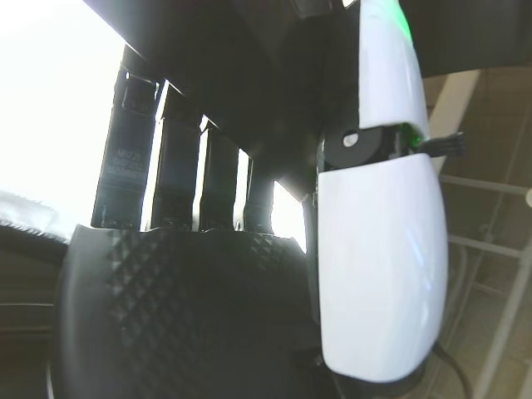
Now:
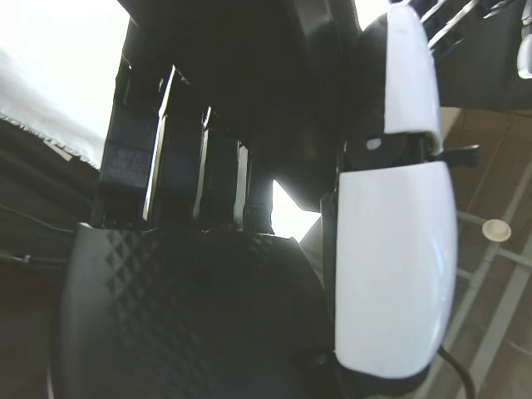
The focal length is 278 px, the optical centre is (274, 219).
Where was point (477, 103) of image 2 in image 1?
[493, 60]
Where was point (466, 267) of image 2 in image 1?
[513, 244]
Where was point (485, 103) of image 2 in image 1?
[502, 59]
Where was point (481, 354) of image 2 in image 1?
out of view
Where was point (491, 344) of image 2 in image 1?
out of view
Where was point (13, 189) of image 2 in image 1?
out of view
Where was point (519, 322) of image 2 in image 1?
out of view
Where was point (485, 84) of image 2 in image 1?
[499, 36]
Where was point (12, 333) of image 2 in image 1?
out of view
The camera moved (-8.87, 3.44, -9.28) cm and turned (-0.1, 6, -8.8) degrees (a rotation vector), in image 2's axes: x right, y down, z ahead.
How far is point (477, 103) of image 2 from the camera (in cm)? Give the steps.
In image 1: (493, 60)
Lens distortion: too large to triangulate
Depth by eye ≈ 102.3 cm
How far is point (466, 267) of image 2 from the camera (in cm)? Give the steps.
In image 1: (513, 244)
Lens distortion: too large to triangulate
Depth by eye ≈ 206.4 cm
